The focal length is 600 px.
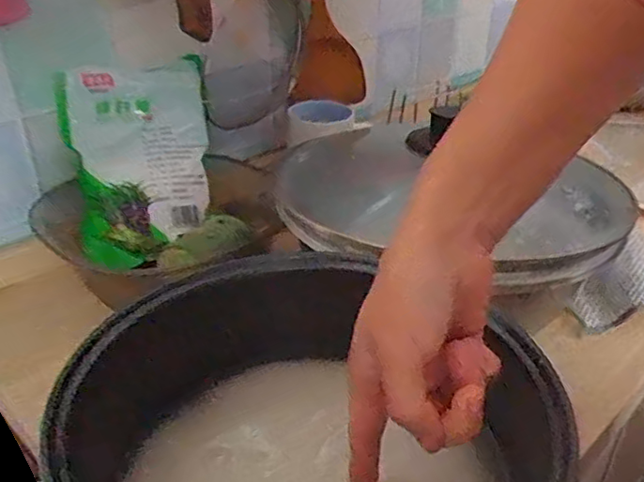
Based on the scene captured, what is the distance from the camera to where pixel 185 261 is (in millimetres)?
524

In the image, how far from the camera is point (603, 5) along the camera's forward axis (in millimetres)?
280

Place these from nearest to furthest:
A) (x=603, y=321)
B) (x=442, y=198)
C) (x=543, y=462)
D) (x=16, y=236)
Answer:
(x=442, y=198), (x=543, y=462), (x=603, y=321), (x=16, y=236)

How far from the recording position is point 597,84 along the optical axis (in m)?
0.28

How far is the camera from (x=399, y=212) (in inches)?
21.56

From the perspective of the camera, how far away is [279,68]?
25.45 inches

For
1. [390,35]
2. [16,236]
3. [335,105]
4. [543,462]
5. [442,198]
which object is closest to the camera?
[442,198]

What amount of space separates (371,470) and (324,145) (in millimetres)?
321

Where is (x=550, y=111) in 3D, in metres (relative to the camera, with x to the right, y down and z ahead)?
(0.106, -0.061, 0.281)

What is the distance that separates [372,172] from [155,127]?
225 millimetres

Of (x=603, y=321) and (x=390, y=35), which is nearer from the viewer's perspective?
(x=603, y=321)

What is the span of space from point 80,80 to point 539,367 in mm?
479

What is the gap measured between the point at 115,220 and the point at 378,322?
14.56 inches

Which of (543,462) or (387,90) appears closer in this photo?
(543,462)

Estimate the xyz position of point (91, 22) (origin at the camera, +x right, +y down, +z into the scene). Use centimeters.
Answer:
(-22.0, -20.9, 57.6)

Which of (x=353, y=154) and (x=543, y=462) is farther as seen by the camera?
(x=353, y=154)

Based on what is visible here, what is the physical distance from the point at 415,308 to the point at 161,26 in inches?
19.04

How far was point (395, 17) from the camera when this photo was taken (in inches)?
33.25

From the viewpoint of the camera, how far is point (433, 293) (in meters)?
0.27

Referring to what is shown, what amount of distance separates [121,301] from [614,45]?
432mm

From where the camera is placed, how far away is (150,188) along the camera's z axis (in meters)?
0.59

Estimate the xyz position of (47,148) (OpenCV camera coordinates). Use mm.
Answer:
(-260, -88, 572)

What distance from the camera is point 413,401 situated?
0.892ft
